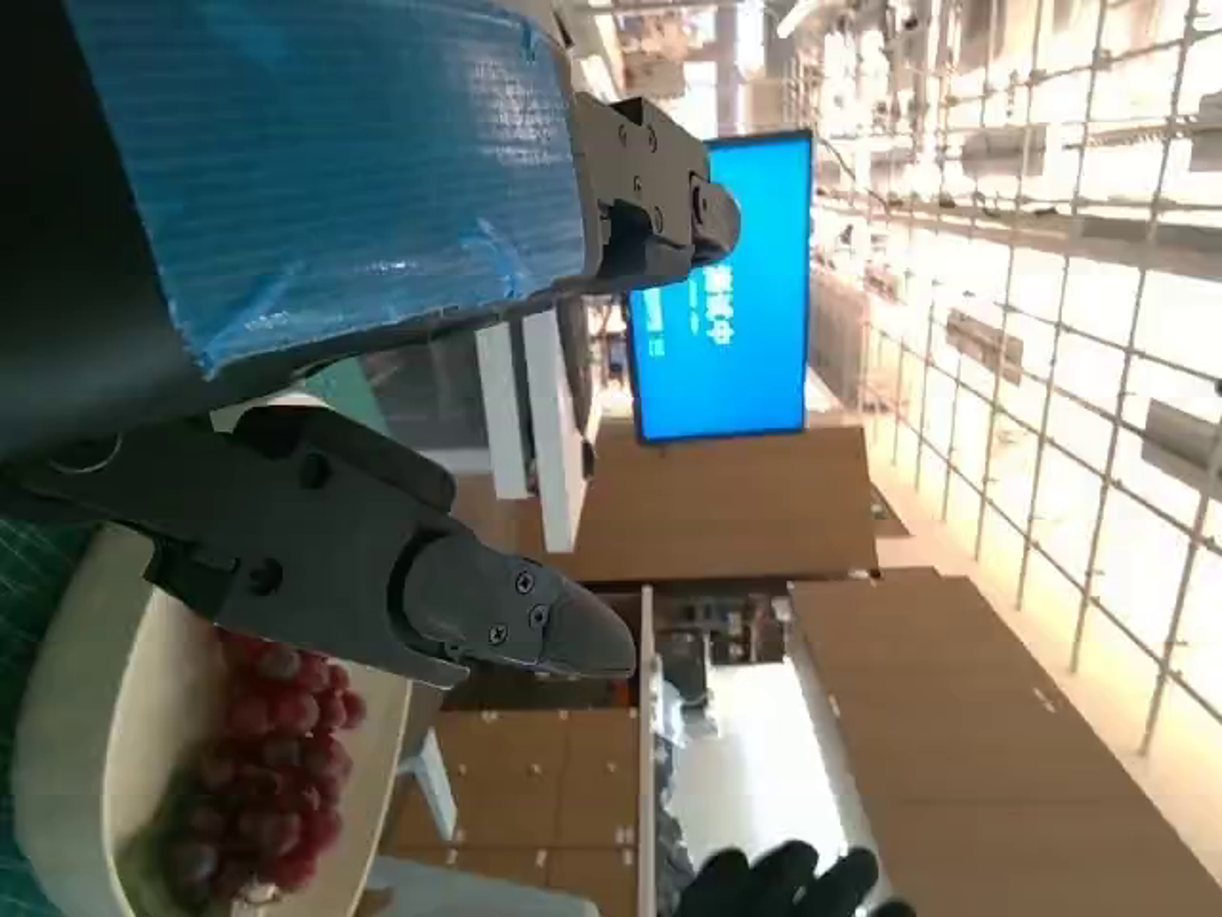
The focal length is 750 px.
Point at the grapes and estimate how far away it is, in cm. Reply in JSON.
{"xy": [258, 763], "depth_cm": 32.2}
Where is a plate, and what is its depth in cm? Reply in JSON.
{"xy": [75, 728], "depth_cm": 22.2}
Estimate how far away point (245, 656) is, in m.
0.33
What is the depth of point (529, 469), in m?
1.57
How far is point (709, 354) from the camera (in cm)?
151.5
